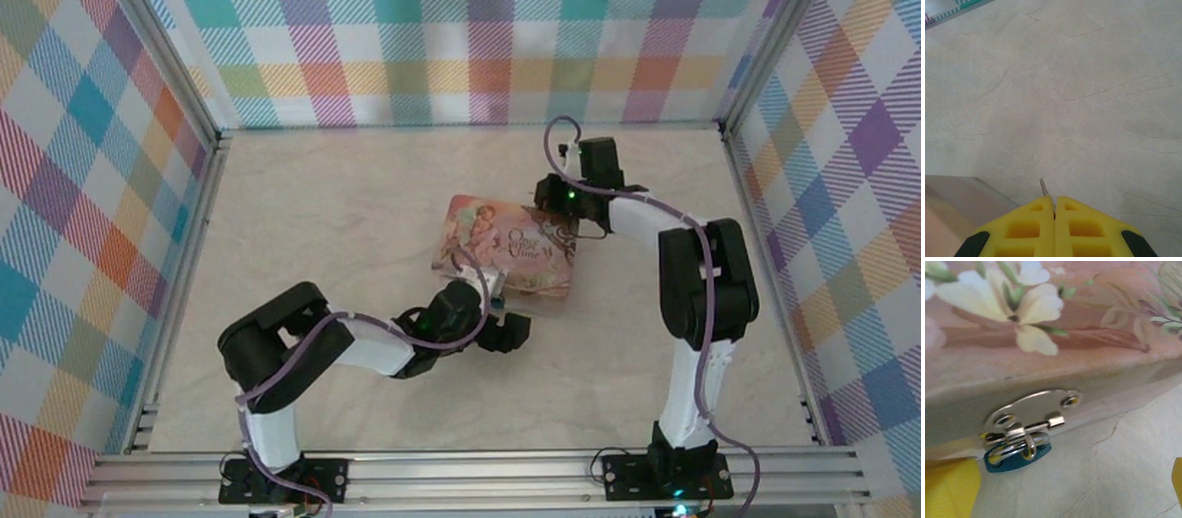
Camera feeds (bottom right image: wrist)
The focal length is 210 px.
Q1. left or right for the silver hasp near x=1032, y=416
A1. left

